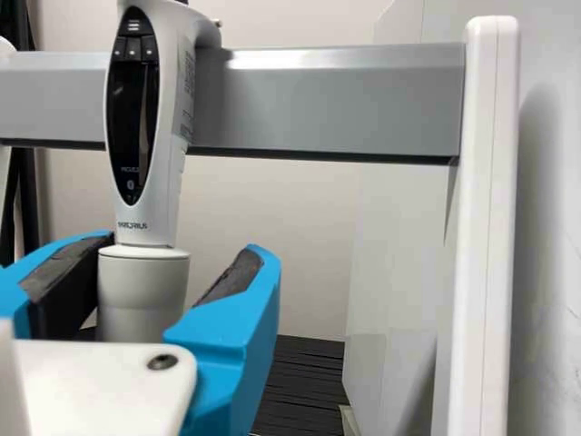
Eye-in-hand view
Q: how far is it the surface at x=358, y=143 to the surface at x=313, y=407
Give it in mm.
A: 417 millimeters
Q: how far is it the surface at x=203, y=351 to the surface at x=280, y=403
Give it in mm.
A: 478 millimeters
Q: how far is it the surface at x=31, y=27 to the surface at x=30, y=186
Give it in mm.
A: 375 millimeters
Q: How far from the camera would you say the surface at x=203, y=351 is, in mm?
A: 74 millimeters
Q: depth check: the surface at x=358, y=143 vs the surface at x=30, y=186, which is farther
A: the surface at x=30, y=186
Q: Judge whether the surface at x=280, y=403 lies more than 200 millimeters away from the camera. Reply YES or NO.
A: YES
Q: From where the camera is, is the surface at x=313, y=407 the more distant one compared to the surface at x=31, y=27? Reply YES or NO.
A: NO
